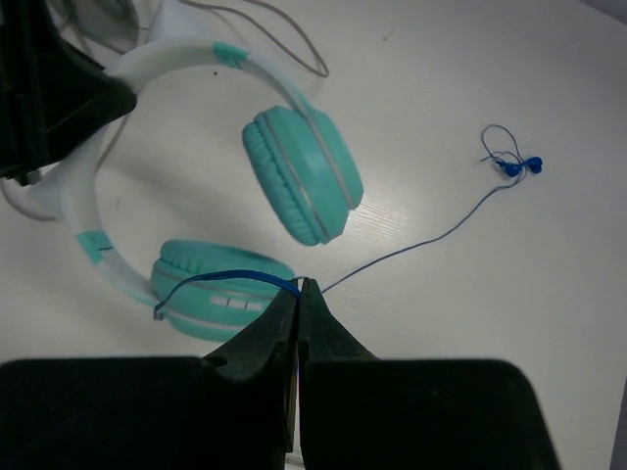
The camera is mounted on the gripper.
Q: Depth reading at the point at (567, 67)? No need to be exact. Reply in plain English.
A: It's 0.55 m away.
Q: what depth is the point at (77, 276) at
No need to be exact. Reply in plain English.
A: I'd estimate 0.40 m.
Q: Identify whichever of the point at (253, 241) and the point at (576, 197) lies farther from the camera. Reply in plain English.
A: The point at (576, 197) is farther.
